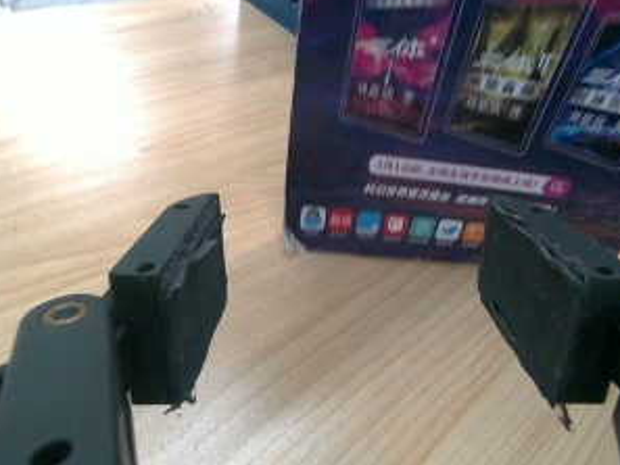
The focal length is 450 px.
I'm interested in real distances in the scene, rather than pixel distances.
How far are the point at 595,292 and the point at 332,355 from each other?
152 mm

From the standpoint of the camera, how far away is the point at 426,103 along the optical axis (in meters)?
0.19

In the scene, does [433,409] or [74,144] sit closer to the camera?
[433,409]

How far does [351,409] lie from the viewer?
193 mm

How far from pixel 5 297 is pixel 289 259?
0.13 meters

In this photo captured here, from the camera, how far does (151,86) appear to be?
335mm

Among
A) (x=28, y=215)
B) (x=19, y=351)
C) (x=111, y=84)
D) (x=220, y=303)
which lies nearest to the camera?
(x=19, y=351)

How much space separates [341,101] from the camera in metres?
0.19

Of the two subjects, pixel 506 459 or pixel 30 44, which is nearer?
pixel 506 459

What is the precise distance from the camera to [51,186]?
25.5 cm

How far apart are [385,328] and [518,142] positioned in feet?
0.35

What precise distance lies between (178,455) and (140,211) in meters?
0.13

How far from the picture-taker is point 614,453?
195 millimetres

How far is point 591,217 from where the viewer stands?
22.6cm

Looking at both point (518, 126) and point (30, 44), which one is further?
point (30, 44)

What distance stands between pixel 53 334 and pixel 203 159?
0.757ft

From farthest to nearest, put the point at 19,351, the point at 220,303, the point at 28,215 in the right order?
the point at 28,215 → the point at 220,303 → the point at 19,351

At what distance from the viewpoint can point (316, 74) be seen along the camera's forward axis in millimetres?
186

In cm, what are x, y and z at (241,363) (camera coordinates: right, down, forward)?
(-3.0, 5.8, 20.1)

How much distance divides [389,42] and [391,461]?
167 mm

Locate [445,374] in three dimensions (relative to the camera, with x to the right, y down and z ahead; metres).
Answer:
(0.064, 0.067, 0.211)

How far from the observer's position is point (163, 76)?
34.6cm

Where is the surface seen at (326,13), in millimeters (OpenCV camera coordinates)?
(7, -82, 169)
